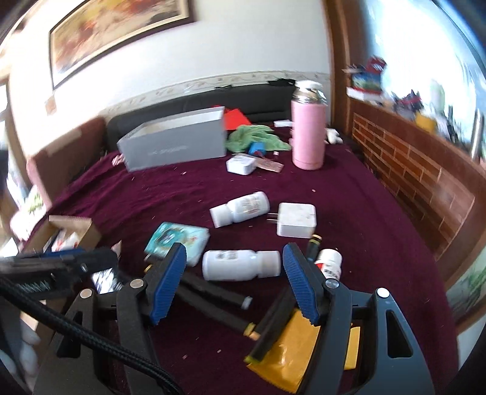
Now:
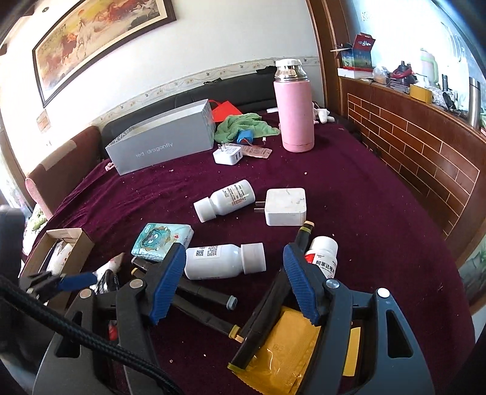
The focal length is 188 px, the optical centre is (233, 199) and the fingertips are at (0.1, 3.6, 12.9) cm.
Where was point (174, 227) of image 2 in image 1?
[191, 229]
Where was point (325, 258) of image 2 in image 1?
[331, 268]
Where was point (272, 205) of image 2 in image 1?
[285, 218]
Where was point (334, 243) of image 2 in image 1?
[338, 255]
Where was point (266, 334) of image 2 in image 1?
[279, 332]
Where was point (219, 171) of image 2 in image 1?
[232, 179]
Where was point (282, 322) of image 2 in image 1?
[293, 321]
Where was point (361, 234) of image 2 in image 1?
[361, 250]
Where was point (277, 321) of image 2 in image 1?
[289, 320]
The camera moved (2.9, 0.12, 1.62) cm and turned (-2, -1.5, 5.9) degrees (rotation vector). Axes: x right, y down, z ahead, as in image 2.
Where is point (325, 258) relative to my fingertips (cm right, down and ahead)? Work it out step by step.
Same point in image 1: (331, 268)
Lens distortion: too large to triangulate
Depth: about 13.8 cm
Right of the camera: about 7.7 cm
Down from the camera: about 4.9 cm
From the fingertips = (right, down, depth) - fingertips = (7.7, 4.9, 13.8) - (0.1, 3.6, 12.9) = (7.6, 1.3, 0.9) cm
Between the fingers? no
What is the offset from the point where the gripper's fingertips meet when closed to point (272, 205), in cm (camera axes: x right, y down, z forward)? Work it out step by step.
Same point in image 1: (285, 218)
Lens distortion: small
With the camera's turn undone = (285, 218) rotated by (2, 1.5, -5.9) degrees = (292, 206)
Disparity in x = 292 - 272 = 20 px
Pixels from centre = 292 - 233 = 59 px
Depth = (focal length * move right - pixels from centre * move ahead) / disparity = (188 * 2.9 - 59 * 1.62) / 20 = (545.2 - 95.58) / 20 = 449.62 / 20 = 22.5 cm
Right of the camera: about 4.8 cm
Down from the camera: about 0.7 cm
From the fingertips = (right, down, depth) - fingertips = (4.8, 0.7, 22.5) - (0.1, 3.6, 12.9) = (4.7, -2.9, 9.6) cm
Between the fingers? no
